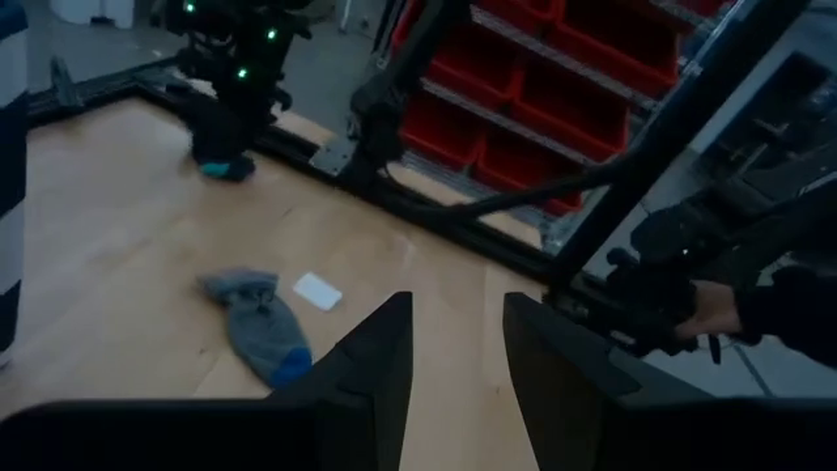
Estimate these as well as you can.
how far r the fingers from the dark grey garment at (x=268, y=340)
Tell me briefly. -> 33.2 cm from the fingertips.
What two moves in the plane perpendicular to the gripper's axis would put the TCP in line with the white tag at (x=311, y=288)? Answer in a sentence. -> The gripper should go 13.7 cm to the left and 16.3 cm down.
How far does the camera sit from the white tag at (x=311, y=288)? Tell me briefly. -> 48.5 cm from the camera.
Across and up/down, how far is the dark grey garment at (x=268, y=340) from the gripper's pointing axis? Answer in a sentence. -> Move the gripper 15.4 cm to the left and 16.8 cm down.
